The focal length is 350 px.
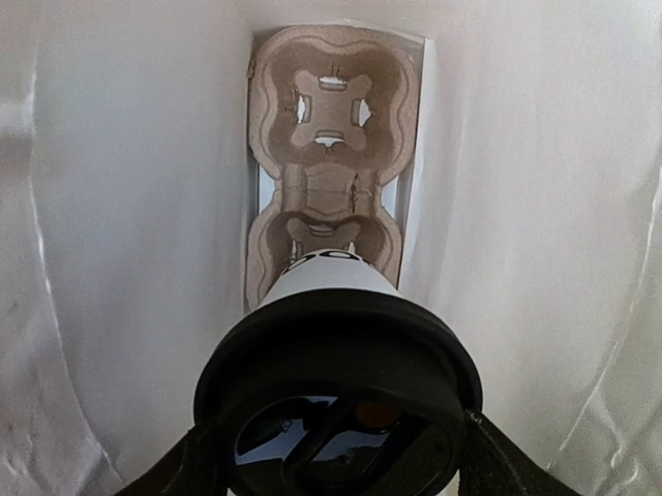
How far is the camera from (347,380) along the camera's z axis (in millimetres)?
71

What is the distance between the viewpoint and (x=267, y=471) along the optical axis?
7.9cm

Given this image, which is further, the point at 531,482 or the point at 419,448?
the point at 419,448

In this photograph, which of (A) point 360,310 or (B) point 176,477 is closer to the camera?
(B) point 176,477

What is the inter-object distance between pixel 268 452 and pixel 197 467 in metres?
0.02

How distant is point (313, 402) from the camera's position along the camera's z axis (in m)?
0.08

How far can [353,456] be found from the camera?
8.2 cm

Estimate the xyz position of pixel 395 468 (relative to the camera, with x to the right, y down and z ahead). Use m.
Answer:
(0.016, 0.061, 0.081)

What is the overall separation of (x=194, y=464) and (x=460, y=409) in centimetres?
6.6

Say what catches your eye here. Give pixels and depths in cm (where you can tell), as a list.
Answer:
- brown pulp tray (331, 104)
- white paper cup (331, 277)
- round black lid (336, 346): 8.0 cm
- pale paper bag (136, 206)

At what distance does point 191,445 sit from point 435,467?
0.06 meters

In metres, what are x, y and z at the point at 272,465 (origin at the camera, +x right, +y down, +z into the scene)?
(-0.017, 0.058, 0.080)

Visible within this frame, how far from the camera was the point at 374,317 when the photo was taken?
0.284ft

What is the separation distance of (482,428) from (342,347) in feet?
0.14

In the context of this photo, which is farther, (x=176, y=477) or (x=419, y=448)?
(x=419, y=448)

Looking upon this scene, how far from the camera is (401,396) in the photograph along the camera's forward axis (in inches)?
2.77

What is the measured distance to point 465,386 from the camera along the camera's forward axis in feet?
0.30

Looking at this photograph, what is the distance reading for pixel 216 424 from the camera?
77 millimetres
